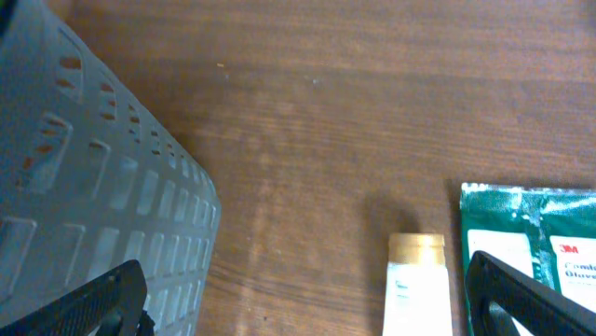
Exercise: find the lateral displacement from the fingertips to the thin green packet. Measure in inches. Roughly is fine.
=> right 9 inches
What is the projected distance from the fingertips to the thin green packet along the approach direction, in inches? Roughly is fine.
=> 6 inches
